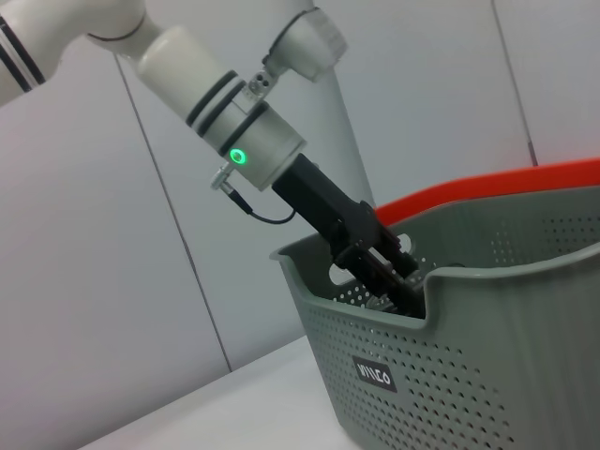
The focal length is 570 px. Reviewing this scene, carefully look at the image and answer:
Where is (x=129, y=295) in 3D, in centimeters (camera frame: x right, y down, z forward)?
(-25.8, 10.1, 83.6)

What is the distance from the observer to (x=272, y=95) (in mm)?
929

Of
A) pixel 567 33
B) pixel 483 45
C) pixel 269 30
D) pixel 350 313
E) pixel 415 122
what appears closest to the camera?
pixel 350 313

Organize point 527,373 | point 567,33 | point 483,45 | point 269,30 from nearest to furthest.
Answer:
point 527,373, point 567,33, point 483,45, point 269,30

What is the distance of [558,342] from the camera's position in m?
0.282

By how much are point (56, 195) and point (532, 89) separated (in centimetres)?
61.9

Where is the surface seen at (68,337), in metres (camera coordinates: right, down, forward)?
(-0.331, 0.155, 0.800)

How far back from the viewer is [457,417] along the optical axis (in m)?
0.356

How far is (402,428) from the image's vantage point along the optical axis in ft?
1.399

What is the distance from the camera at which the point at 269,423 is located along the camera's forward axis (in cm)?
64.7

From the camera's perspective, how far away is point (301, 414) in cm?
64.0

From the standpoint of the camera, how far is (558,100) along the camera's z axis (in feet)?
1.752

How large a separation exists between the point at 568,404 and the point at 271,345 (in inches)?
26.52

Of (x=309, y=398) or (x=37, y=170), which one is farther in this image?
(x=37, y=170)

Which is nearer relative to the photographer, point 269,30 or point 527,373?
point 527,373

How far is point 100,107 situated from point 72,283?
0.253 m

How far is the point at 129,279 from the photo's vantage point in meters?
0.836

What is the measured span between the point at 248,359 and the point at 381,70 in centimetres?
48.8

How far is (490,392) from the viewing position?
32.1 cm

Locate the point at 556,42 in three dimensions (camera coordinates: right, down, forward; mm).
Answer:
(225, -166, 515)

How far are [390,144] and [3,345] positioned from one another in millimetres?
603

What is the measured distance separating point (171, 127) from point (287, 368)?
15.64 inches
